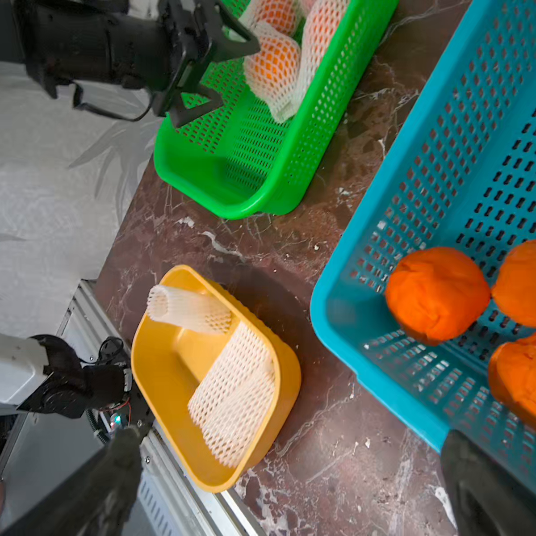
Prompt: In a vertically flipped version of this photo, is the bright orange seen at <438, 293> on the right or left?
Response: Right

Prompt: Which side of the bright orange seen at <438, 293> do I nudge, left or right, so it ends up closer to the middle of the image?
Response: Right

